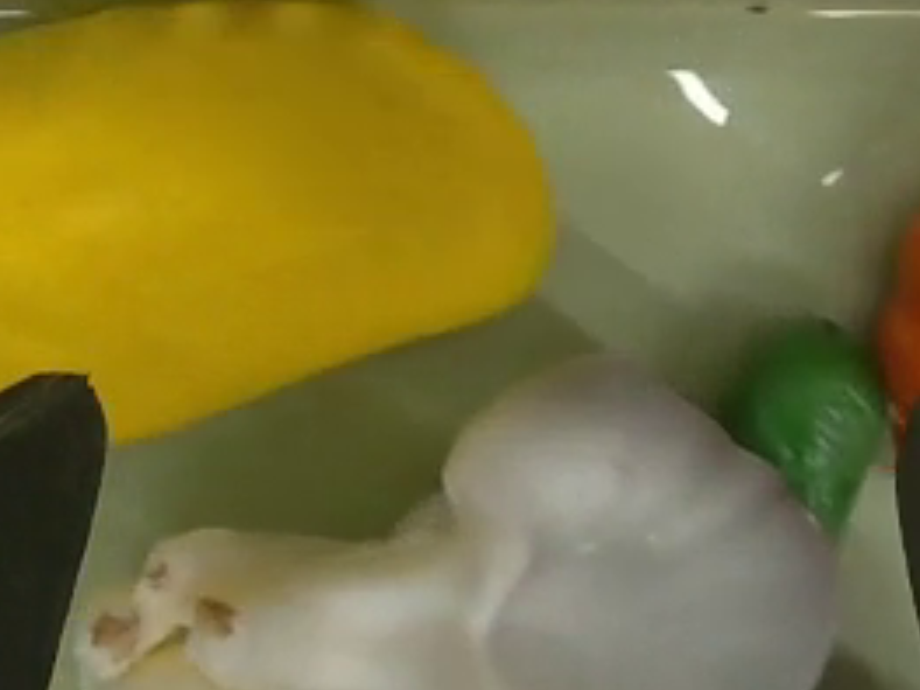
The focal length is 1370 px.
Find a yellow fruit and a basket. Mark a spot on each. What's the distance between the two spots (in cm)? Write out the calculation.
Yellow fruit: pixel (180, 204), depth: about 18.8 cm
Basket: pixel (739, 103), depth: about 24.7 cm
Difference in the image plane: about 8.8 cm
Depth difference = 24.7 - 18.8 = 5.9 cm
Distance = sqrt(difference in the image plane^2 + depth difference^2) = sqrt(8.8^2 + 5.9^2) = 10.6 cm
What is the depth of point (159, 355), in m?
0.194
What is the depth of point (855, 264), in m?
0.255
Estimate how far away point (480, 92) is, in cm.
20.7
